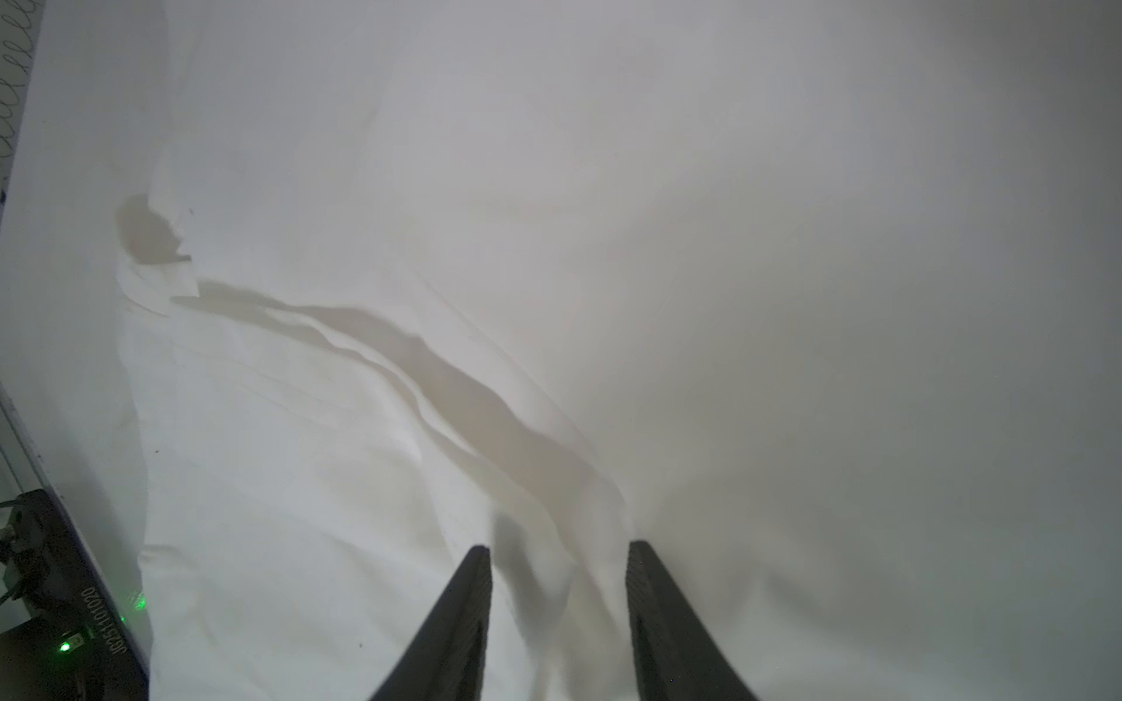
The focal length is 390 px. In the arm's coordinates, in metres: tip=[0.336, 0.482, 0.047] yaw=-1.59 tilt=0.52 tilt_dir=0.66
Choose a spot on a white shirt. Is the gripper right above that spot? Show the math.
White shirt: pixel (790, 243)
Spot straight below the gripper: (588, 514)
Error right in the image ~ 0.051 m
Error up in the image ~ 0.074 m
Image right, in the arm's axes = (cos(yaw), sin(yaw)) = (cos(-1.59), sin(-1.59)) = (-0.019, -1.000)
Image up, in the arm's axes = (-sin(yaw), cos(yaw)) = (1.000, -0.019)
Move = error right * image right + error up * image up = 0.051 * (-0.019, -1.000) + 0.074 * (1.000, -0.019) = (0.073, -0.052) m
Goal = tip + move = (0.336, 0.482) + (0.073, -0.052) = (0.409, 0.430) m
Distance to move = sqrt(0.073**2 + (-0.052)**2) = 0.090 m
Lined up (within 0.02 m)? 0.090 >= 0.02, so no
